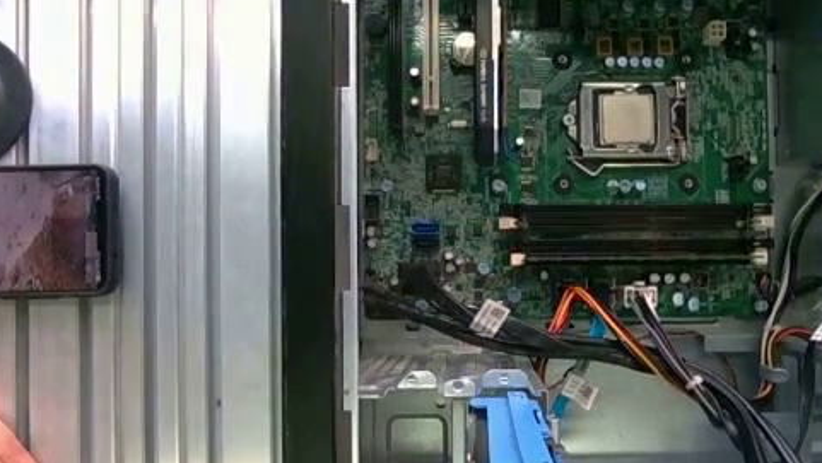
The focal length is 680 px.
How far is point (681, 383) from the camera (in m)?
0.349
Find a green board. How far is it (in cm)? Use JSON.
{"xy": [610, 16], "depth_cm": 40.5}
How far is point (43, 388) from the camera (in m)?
0.414
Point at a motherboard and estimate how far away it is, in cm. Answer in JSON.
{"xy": [566, 106], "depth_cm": 40.4}
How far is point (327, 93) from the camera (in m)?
0.246
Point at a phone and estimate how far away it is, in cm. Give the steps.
Position in the image: (19, 229)
Edges: (26, 168), (26, 296)
Span in pixels = 296 − 168 = 128 px
Actual span ≈ 7.7 cm
Depth = focal length × actual span ÷ span in pixels = 680 × 7.7 ÷ 128 = 40.9 cm
